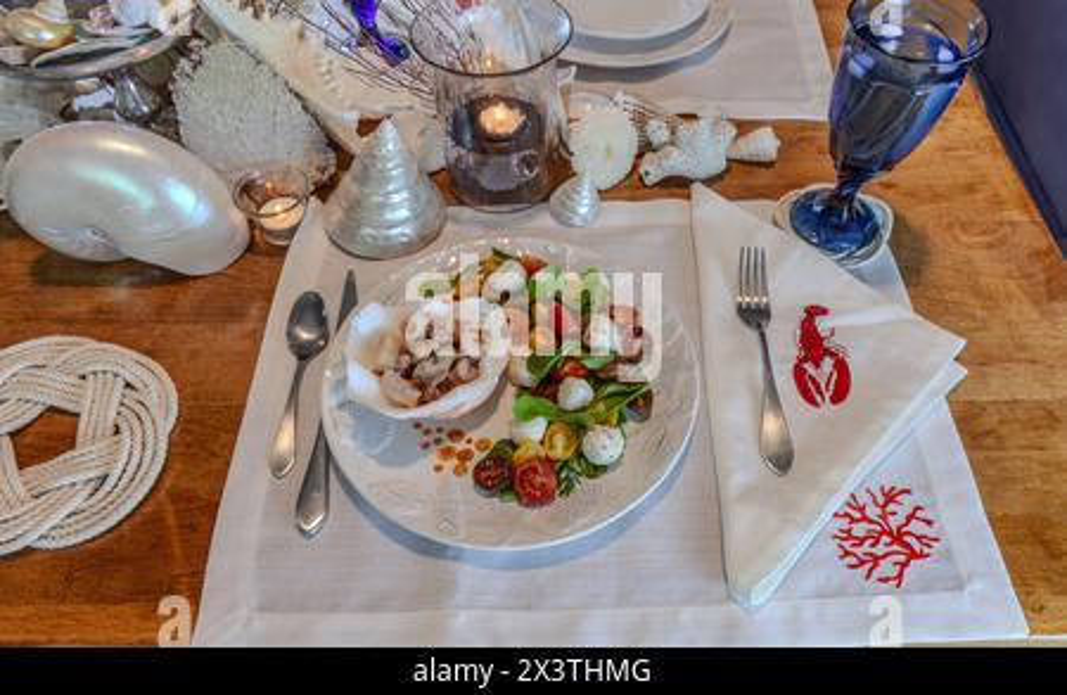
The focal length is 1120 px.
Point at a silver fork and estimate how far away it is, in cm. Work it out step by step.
Position in the image: (759, 321)
Edge pixels: (748, 247), (781, 473)
Size in pixels = √((781 − 748)² + (473 − 247)²) = 228 px
Physical size ≈ 17.8 cm
Depth = focal length × physical size ÷ size in pixels = 1120 × 17.8 ÷ 228 = 87.4 cm
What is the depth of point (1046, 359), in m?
0.846
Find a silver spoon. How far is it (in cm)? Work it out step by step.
Position in the image: (304, 352)
Edge pixels: (278, 477), (314, 292)
Size in pixels = √((314 − 278)² + (477 − 292)²) = 188 px
Physical size ≈ 14.7 cm
Depth = focal length × physical size ÷ size in pixels = 1120 × 14.7 ÷ 188 = 87.6 cm
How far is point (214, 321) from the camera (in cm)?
90.2
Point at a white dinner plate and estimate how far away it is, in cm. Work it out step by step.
Position in the image: (456, 499)
Edge pixels: (333, 451), (693, 423)
Size in pixels = √((693 − 333)² + (451 − 423)²) = 361 px
Physical size ≈ 25.2 cm
Depth = focal length × physical size ÷ size in pixels = 1120 × 25.2 ÷ 361 = 78.2 cm
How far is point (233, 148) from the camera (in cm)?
97.7
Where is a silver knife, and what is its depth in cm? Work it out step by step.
Position in the image: (321, 451)
Edge pixels: (307, 537), (352, 271)
Size in pixels = √((352 − 307)² + (537 − 271)²) = 270 px
Physical size ≈ 18.8 cm
Depth = focal length × physical size ÷ size in pixels = 1120 × 18.8 ÷ 270 = 78.0 cm
